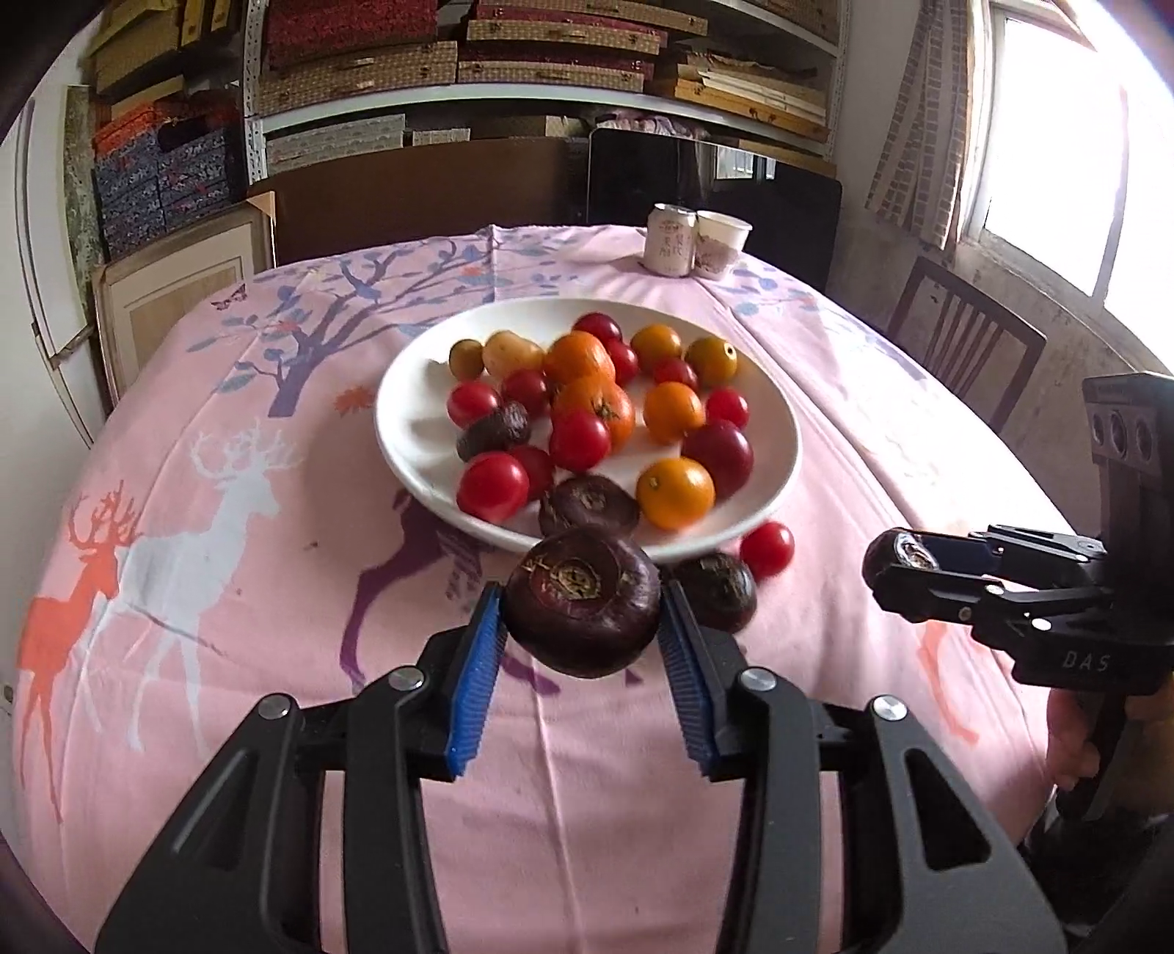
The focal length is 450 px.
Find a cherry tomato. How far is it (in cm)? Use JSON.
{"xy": [470, 398], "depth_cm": 24.9}
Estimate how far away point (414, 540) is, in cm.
21.8
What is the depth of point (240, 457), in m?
0.243
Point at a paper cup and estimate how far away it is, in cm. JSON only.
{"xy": [719, 233], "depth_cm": 49.7}
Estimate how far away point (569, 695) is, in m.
0.169
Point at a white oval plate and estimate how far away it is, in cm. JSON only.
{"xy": [417, 435], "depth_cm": 24.9}
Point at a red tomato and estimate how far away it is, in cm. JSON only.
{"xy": [495, 485], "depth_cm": 18.7}
